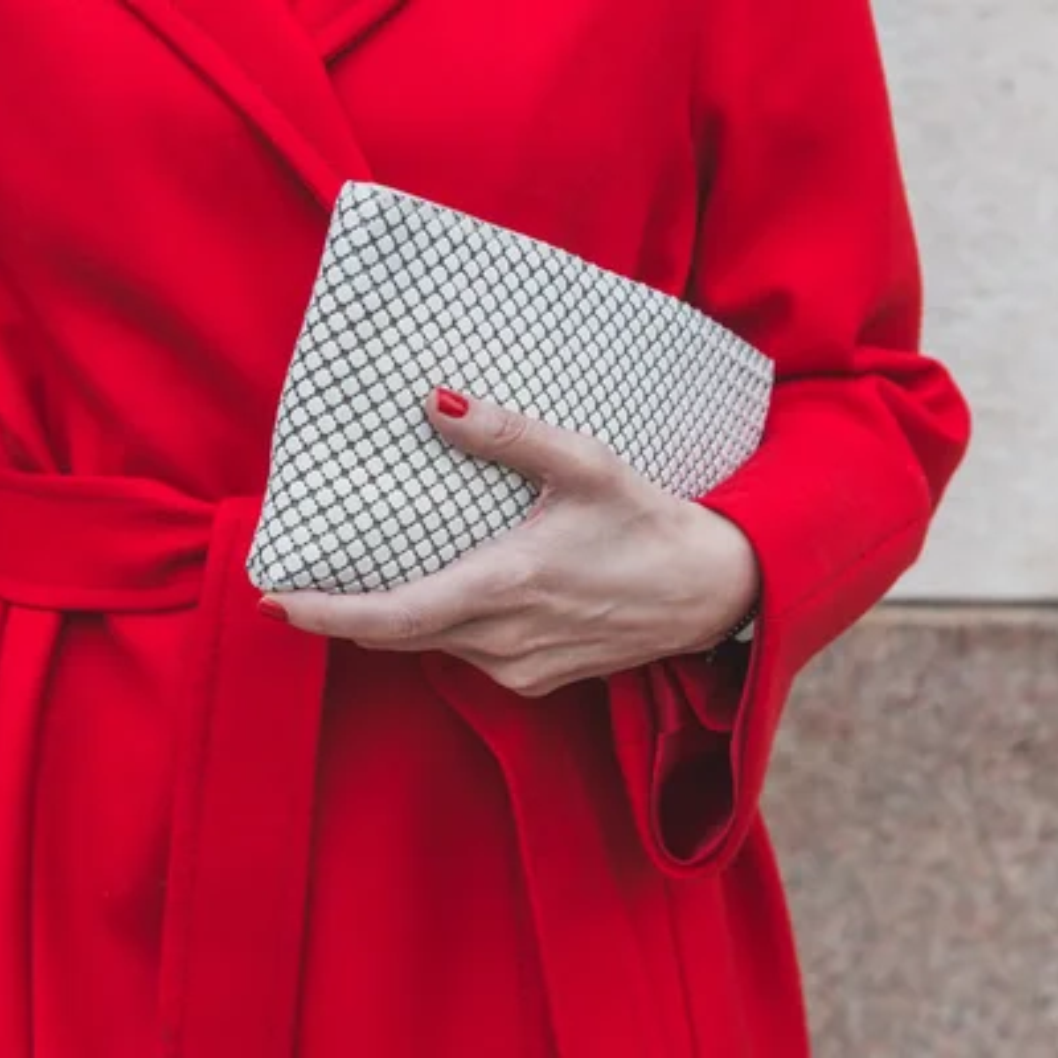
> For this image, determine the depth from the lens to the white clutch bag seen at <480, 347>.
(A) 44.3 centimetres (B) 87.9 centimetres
B
